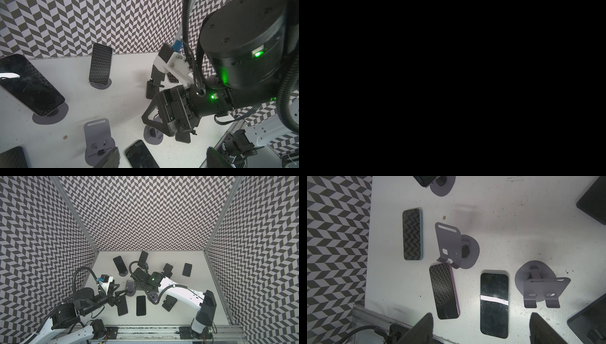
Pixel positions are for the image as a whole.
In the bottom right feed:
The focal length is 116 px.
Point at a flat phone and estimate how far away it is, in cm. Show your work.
Position in the image: (494, 303)
Edges: (479, 305), (508, 305)
Apparent span = 508 − 479 = 29 px
Real span ≈ 7.0 cm
Depth = focal length × real span / apparent span = 116 × 7.0 / 29 = 28.0 cm
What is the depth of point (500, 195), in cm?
29.2
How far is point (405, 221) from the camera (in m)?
0.38
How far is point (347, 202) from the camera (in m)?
0.42
